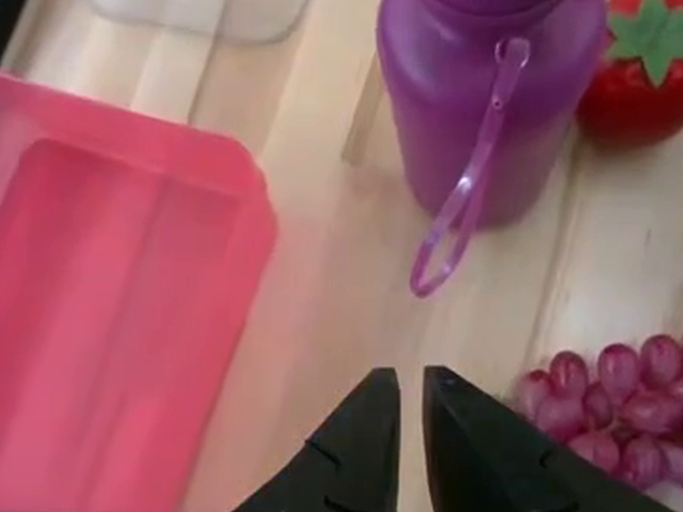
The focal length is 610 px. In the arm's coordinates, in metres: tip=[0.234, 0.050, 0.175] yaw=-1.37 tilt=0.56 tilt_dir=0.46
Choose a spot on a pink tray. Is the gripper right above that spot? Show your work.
Pink tray: at (31, 315)
Going straight down, the gripper lands at: (442, 396)
Offset right in the picture: about -0.226 m
Offset up in the picture: about 0.046 m
Picture right, in the arm's axes = (cos(yaw), sin(yaw)) = (cos(-1.37), sin(-1.37)) = (0.199, -0.980)
Picture up, in the arm's axes = (-sin(yaw), cos(yaw)) = (0.980, 0.199)
Move = offset right * picture right + offset up * picture up = -0.226 * (0.199, -0.980) + 0.046 * (0.980, 0.199) = (0.000, 0.231) m
New position = tip + move = (0.234, 0.050) + (0.000, 0.231) = (0.234, 0.281) m
Length of the move = sqrt(0.000^2 + 0.231^2) = 0.231 m
Lined up (within 0.02 m)? 0.231 >= 0.02, so no
